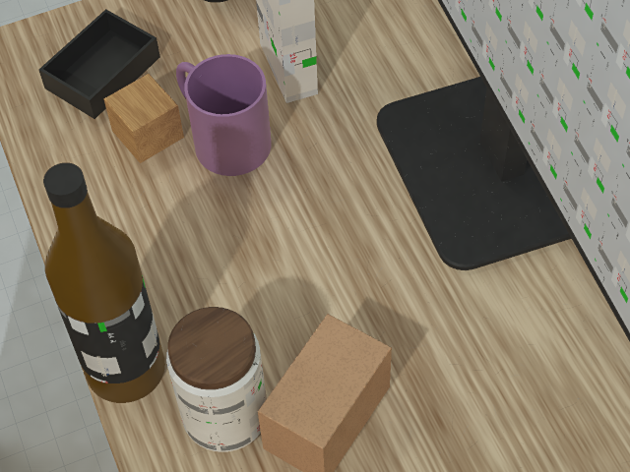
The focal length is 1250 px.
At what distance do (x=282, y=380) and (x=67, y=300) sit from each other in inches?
7.85

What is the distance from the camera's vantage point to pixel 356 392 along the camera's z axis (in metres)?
1.071

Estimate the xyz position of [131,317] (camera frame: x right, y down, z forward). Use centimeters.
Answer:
(-15.5, 6.8, 105.1)

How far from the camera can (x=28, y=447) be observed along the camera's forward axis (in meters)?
2.162

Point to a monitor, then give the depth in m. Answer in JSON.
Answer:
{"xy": [578, 137], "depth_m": 1.022}

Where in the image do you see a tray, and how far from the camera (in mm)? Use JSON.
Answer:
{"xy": [99, 62], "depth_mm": 1388}

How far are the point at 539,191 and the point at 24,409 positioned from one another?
1245 mm

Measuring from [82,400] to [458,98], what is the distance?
1.129 m

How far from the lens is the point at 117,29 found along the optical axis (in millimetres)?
1403

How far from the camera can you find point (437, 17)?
1415mm

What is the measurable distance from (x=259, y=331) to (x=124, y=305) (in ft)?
0.654

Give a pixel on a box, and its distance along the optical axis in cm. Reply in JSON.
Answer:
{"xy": [325, 397], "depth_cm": 106.9}

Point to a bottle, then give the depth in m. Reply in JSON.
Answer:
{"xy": [100, 294], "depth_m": 1.002}

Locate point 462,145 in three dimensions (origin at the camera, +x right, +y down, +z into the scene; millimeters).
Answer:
(152, -94, 1301)

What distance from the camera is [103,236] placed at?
98.5 cm

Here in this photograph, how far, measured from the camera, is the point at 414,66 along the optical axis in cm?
137.6

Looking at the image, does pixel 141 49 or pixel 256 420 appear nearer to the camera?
pixel 256 420

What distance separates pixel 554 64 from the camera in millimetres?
1024

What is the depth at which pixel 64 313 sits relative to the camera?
1.039m

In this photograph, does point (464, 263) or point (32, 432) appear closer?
point (464, 263)
